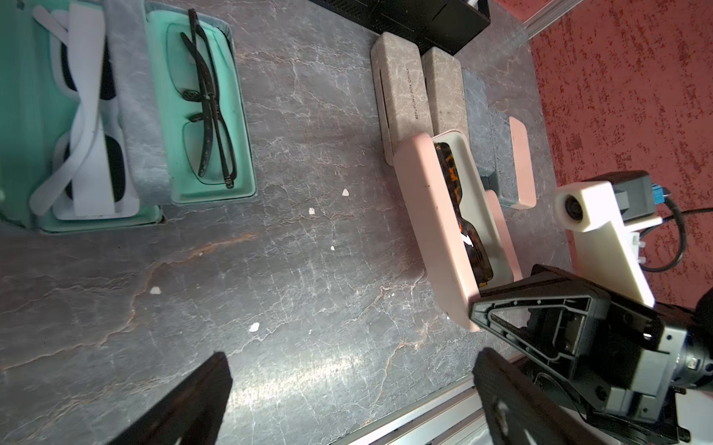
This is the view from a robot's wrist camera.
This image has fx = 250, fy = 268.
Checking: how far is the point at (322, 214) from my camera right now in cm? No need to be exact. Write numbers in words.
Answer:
Twenty-seven centimetres
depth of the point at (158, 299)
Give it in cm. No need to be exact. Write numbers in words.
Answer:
Nineteen centimetres
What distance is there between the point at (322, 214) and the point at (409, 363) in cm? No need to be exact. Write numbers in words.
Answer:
Twenty centimetres
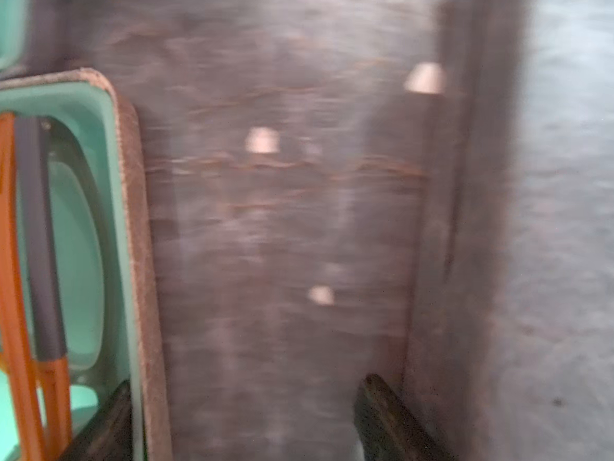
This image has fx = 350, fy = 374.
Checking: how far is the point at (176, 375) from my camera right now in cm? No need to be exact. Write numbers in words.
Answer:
Ten centimetres
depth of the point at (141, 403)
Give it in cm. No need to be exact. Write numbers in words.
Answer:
Eight centimetres
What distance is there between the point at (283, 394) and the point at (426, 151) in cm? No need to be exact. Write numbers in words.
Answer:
Seven centimetres
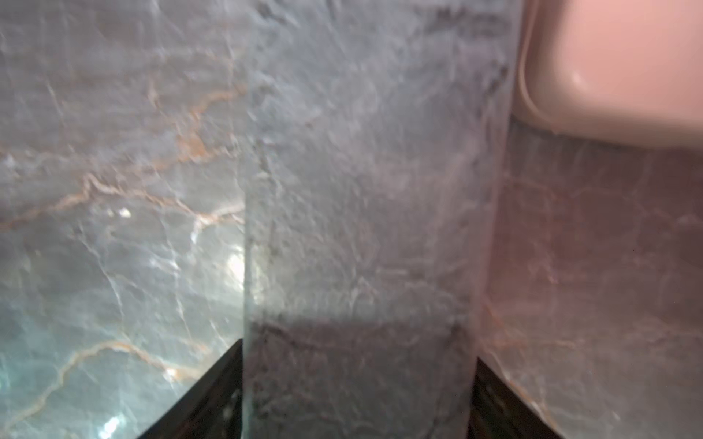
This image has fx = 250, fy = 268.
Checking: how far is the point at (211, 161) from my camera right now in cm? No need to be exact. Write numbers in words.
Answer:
Ten centimetres
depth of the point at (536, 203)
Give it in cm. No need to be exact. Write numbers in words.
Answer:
Nine centimetres
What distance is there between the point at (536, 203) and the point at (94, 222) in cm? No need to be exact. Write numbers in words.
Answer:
Eighteen centimetres
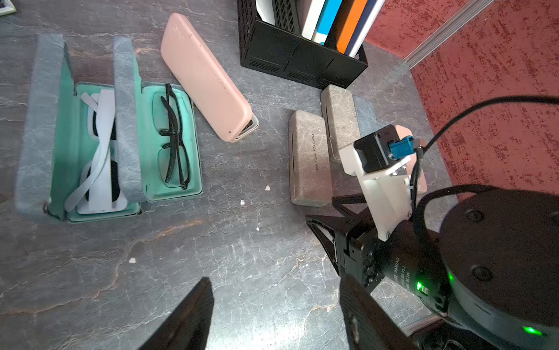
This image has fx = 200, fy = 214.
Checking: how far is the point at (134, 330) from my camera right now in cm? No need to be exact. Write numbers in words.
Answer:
Twenty centimetres
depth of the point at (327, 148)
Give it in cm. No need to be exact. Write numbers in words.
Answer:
Thirty-six centimetres
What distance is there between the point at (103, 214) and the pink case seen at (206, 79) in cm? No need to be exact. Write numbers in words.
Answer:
Nineteen centimetres
